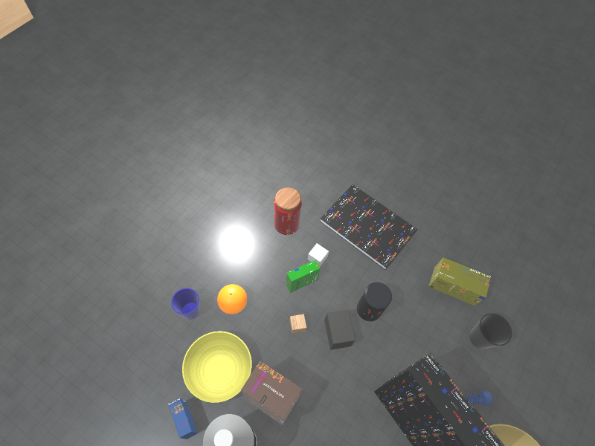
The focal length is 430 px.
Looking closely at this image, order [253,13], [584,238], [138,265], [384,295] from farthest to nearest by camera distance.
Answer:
[253,13] > [584,238] > [138,265] > [384,295]

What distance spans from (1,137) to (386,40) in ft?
4.476

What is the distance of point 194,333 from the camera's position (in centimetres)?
108.8

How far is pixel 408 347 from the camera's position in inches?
43.21

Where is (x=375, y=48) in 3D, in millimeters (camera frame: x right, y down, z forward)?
(295, -655, 1620)

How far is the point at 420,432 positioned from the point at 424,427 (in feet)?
0.162

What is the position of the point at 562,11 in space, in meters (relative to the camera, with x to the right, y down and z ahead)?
(1.095, -0.874, 1.782)

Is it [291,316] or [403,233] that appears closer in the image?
[291,316]

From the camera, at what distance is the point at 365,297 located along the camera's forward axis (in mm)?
1031

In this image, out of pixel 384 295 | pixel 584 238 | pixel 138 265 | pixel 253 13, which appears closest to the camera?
pixel 384 295

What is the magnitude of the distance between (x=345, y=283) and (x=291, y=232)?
0.680 feet

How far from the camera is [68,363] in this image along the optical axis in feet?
3.410

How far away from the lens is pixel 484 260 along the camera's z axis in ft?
4.016

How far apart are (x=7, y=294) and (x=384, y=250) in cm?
100.1

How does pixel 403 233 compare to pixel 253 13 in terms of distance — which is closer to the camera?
pixel 403 233

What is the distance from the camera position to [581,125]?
1.486 m

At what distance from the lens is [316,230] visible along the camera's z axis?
4.082 ft

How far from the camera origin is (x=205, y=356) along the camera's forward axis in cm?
105.3

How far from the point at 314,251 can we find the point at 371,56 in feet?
2.793

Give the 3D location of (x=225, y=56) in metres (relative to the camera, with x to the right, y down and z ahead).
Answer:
(-0.260, -0.605, 1.562)

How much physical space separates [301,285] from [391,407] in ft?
1.192

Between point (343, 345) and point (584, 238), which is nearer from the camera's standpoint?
point (343, 345)

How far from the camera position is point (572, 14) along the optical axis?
1776mm
